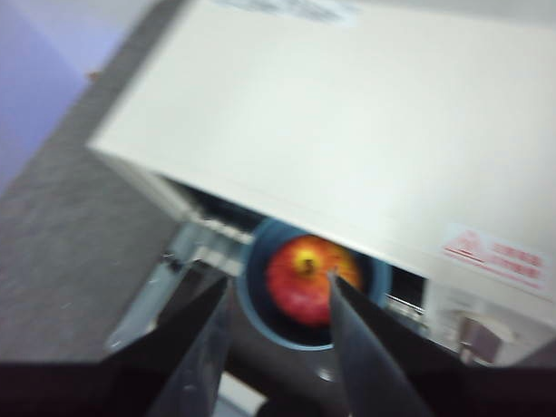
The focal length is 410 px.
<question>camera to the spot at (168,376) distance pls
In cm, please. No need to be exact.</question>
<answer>7 cm.</answer>
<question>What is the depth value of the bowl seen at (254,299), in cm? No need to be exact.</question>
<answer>32 cm.</answer>
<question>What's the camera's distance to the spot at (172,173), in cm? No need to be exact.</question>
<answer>29 cm.</answer>
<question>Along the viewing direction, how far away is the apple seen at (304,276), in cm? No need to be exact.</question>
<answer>31 cm.</answer>
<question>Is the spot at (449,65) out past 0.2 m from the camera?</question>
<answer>Yes.</answer>
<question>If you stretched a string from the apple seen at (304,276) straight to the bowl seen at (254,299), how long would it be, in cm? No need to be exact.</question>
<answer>4 cm.</answer>
